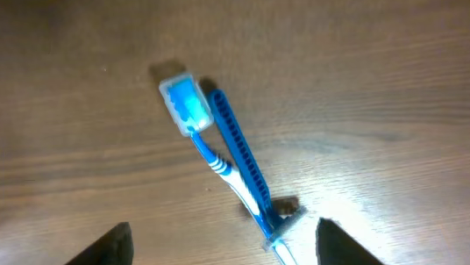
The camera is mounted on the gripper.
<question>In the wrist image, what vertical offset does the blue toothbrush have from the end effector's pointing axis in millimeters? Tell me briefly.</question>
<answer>Shift 10 millimetres up to line up.</answer>
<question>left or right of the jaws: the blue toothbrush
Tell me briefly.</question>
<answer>Left, I think.</answer>
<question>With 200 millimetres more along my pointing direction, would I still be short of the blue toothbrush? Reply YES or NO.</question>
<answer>NO.</answer>
